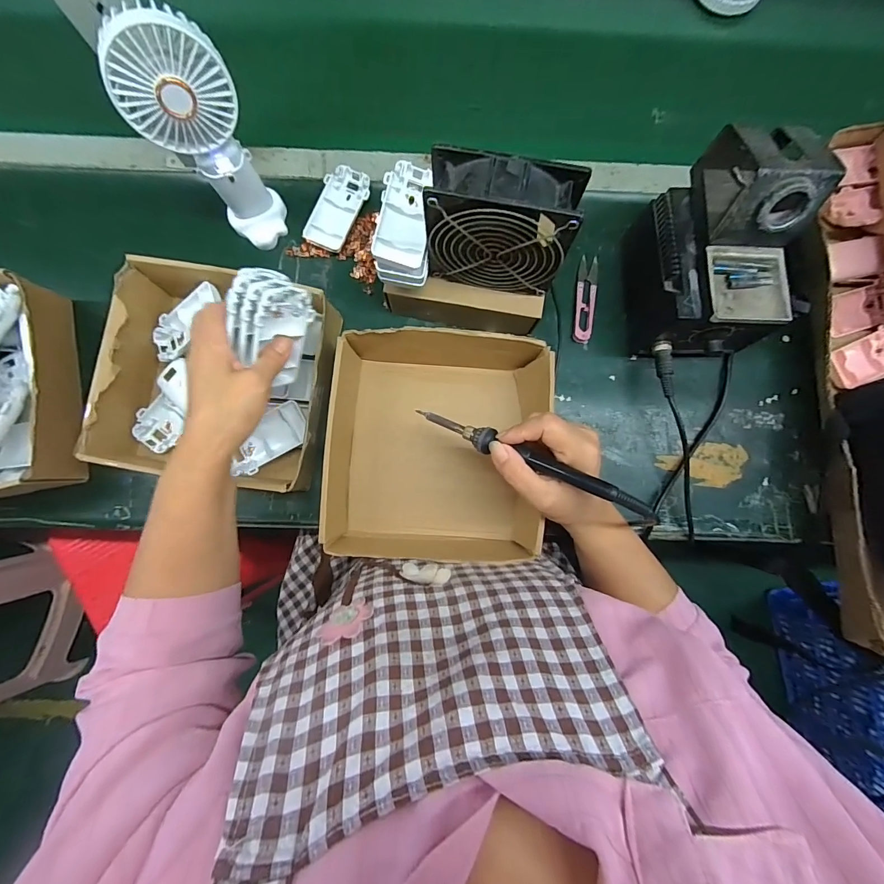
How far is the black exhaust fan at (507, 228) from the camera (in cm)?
33.9
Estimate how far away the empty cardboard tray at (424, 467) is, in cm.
40.2
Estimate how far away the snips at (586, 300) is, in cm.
44.7
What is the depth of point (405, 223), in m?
0.35
